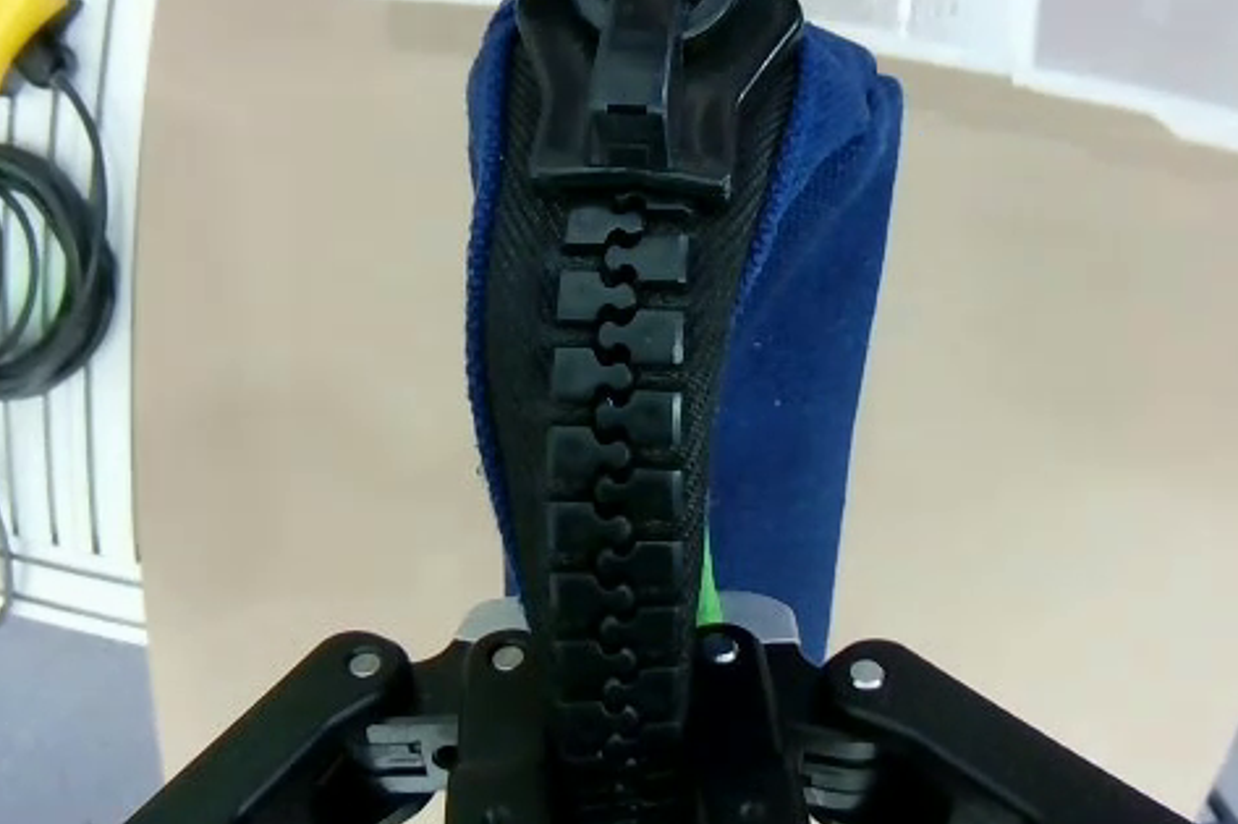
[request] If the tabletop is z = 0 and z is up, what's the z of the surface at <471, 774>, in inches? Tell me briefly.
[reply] It's 11 inches up.
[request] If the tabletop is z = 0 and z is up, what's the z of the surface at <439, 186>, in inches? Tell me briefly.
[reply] Its height is 0 inches.
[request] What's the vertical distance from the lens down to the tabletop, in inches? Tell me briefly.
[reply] It's 14 inches up.
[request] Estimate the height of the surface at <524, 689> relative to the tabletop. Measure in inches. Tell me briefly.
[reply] Its height is 11 inches.
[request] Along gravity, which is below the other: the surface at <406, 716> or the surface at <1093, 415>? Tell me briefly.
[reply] It's the surface at <1093, 415>.
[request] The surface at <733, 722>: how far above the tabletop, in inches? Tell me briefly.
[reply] It's 11 inches up.
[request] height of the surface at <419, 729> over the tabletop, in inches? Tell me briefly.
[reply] It's 11 inches up.
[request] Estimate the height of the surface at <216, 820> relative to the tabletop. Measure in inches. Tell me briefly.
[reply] Its height is 11 inches.
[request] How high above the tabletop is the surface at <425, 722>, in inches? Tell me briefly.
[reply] It's 11 inches up.
